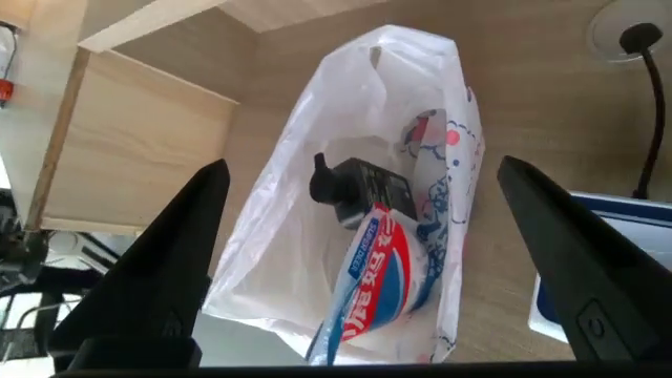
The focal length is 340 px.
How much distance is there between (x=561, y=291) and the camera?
0.088 meters

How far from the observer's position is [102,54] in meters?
0.507

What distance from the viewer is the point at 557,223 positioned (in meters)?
0.088

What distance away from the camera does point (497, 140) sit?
1.091 ft

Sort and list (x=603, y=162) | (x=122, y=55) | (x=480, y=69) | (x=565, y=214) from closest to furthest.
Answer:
(x=565, y=214) → (x=603, y=162) → (x=480, y=69) → (x=122, y=55)

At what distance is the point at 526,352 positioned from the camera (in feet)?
0.905

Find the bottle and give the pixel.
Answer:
(362, 189)

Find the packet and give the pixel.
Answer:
(373, 278)

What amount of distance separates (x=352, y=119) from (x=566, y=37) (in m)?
0.211

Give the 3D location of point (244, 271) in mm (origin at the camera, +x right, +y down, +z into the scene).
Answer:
(-93, 87, 347)

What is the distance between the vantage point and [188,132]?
0.623 meters

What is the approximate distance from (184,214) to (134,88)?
0.561 metres

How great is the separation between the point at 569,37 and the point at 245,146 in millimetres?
487

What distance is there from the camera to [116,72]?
526mm

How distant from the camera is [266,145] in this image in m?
0.574

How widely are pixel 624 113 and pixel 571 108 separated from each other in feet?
0.120

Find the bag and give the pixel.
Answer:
(306,242)

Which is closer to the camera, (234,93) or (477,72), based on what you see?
(477,72)

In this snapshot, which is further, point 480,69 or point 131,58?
point 131,58

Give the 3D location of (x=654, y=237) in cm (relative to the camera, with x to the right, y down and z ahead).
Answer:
(20.4, 3.3, 21.5)
